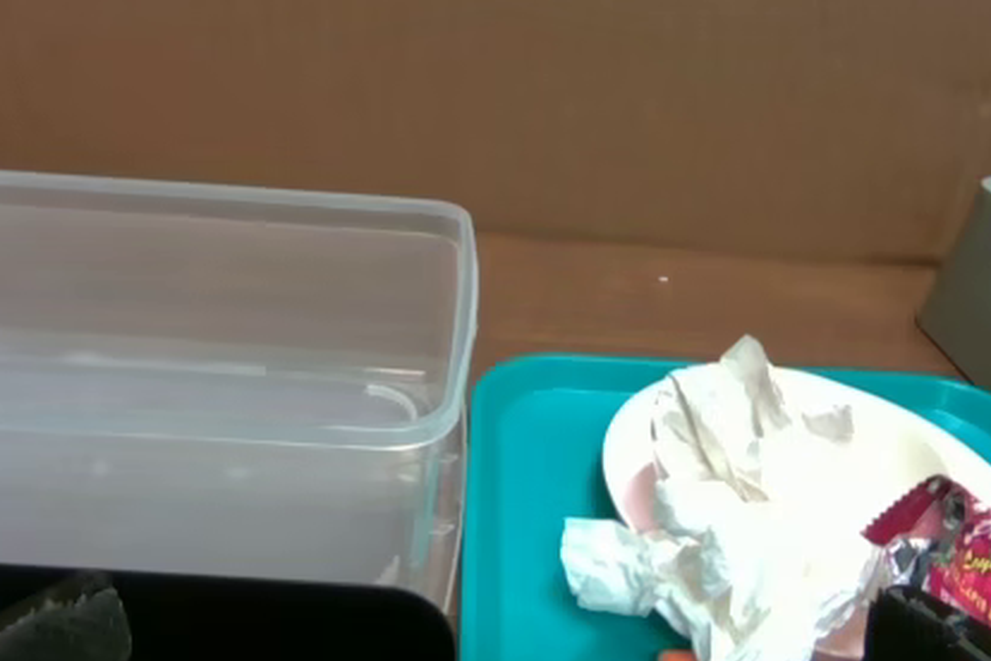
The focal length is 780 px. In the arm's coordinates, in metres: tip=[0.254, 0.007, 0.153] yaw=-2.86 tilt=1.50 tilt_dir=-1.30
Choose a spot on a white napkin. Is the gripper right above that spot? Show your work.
White napkin: pixel (760, 573)
Spot straight below the gripper: below the image
Gap right in the image ≈ 0.093 m
Gap up in the image ≈ 0.108 m
Image right, in the arm's axes = (cos(yaw), sin(yaw)) = (cos(-2.86), sin(-2.86)) = (-0.961, -0.278)
Image up, in the arm's axes = (-sin(yaw), cos(yaw)) = (0.278, -0.961)
Move = gap right · image right + gap up · image up = 0.093 · (-0.961, -0.278) + 0.108 · (0.278, -0.961) = (-0.059, -0.130) m
New position = tip + move = (0.254, 0.007) + (-0.059, -0.130) = (0.195, -0.123) m
Distance to move = √((-0.059)² + (-0.130)²) = 0.143 m
Lined up (within 0.02 m)? 0.143 ≥ 0.02, so no
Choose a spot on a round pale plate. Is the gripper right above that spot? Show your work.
Round pale plate: pixel (913, 449)
Spot straight below the gripper: below the image
Gap right in the image ≈ 0.216 m
Gap up in the image ≈ 0.232 m
Image right, in the arm's axes = (cos(yaw), sin(yaw)) = (cos(-2.86), sin(-2.86)) = (-0.961, -0.278)
Image up, in the arm's axes = (-sin(yaw), cos(yaw)) = (0.278, -0.961)
Move = gap right · image right + gap up · image up = 0.216 · (-0.961, -0.278) + 0.232 · (0.278, -0.961) = (-0.143, -0.283) m
New position = tip + move = (0.254, 0.007) + (-0.143, -0.283) = (0.111, -0.276) m
Distance to move = √((-0.143)² + (-0.283)²) = 0.317 m
Lined up (within 0.02 m)? 0.317 ≥ 0.02, so no
